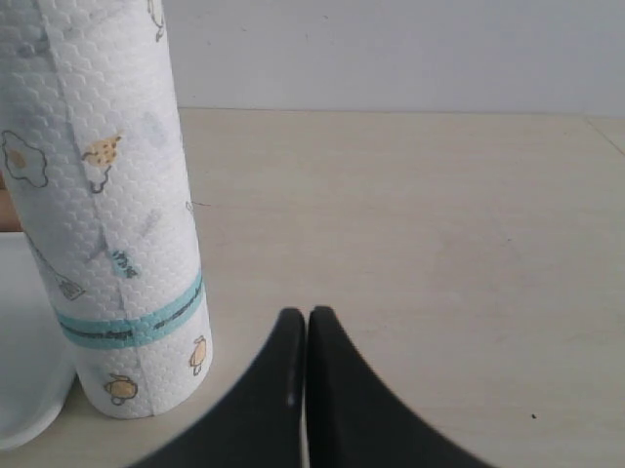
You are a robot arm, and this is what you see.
### Give the 3D coordinates of the roll relative to the camera origin, in inches, with the axis convention x forward, y left, z up.
(8.3, 3.5, 0.3)

